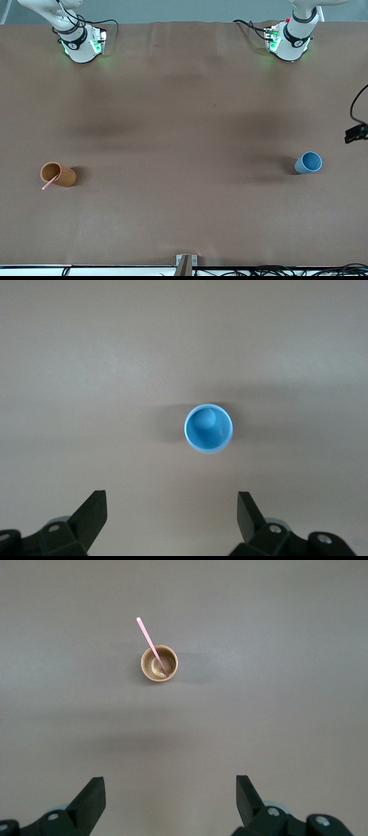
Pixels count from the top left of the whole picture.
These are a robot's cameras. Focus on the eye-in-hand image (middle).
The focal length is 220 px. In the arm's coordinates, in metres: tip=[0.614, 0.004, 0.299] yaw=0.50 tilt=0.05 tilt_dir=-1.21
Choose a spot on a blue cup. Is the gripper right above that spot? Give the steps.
Blue cup: at (209, 427)
Where the gripper would land: (181, 430)
Offset right in the picture: about 0.057 m
Offset up in the picture: about 0.008 m
Picture right, in the arm's axes = (cos(yaw), sin(yaw)) = (cos(0.50), sin(0.50)) = (0.878, 0.479)
Picture up, in the arm's axes = (-sin(yaw), cos(yaw)) = (-0.479, 0.878)
Move = offset right * picture right + offset up * picture up = 0.057 * (0.878, 0.479) + 0.008 * (-0.479, 0.878) = (0.046, 0.034) m
Goal = tip + move = (0.614, 0.004) + (0.046, 0.034) = (0.660, 0.038) m
Distance to move = sqrt(0.046^2 + 0.034^2) = 0.057 m
Lined up (within 0.02 m)? 0.057 >= 0.02, so no
